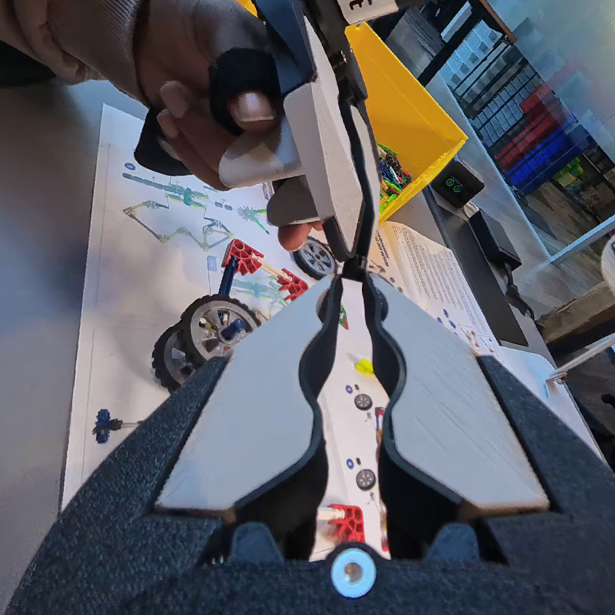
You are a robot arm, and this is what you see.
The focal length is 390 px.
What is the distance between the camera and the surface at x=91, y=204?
26 cm
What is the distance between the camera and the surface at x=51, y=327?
21 cm
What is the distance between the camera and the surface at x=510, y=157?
466 cm
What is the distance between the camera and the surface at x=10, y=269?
22 cm
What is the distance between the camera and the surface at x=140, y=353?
23 cm
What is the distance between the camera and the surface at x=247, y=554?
6 cm
